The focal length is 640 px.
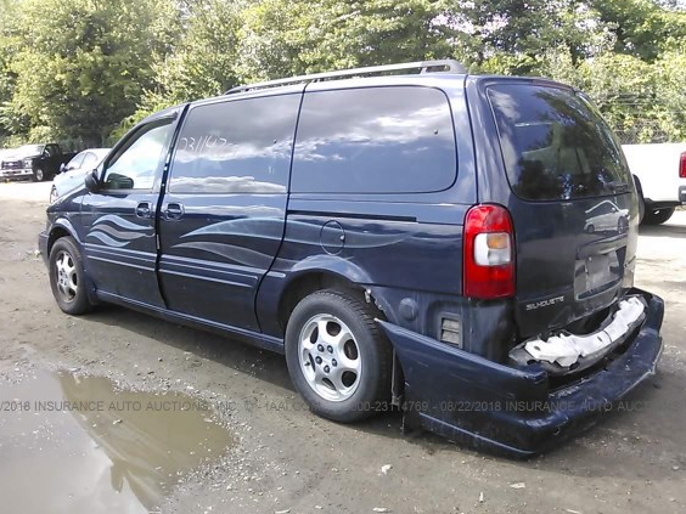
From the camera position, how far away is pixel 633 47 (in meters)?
22.6

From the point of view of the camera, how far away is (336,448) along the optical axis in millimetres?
3479

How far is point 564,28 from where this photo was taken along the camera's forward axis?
811 inches

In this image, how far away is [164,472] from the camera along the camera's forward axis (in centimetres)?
331

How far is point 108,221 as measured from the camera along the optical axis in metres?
5.28

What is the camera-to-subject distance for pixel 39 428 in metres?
3.84

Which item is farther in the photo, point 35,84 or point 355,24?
point 35,84

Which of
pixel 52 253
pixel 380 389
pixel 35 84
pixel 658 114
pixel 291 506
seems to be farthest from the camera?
pixel 35 84

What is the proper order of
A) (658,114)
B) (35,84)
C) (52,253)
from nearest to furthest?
1. (52,253)
2. (658,114)
3. (35,84)

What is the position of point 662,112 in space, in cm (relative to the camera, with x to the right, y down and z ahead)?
(737, -334, 1493)

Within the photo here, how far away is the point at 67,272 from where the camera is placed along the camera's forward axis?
5982 mm

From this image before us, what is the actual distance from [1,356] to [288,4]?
17.8m

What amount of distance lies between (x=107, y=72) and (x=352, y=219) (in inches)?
1219

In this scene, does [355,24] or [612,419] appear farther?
[355,24]

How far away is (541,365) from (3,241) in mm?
10338

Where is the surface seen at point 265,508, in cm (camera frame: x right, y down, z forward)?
(-35, 115, 294)

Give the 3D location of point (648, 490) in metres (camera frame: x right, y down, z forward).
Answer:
(1.43, 1.09, 3.01)

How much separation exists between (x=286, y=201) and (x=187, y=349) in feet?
6.07

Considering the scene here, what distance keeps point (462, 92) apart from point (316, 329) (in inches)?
61.4

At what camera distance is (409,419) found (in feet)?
11.4

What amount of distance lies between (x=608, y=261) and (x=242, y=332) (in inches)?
92.0

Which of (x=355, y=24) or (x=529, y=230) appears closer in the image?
(x=529, y=230)

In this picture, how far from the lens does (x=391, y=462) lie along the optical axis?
10.9ft
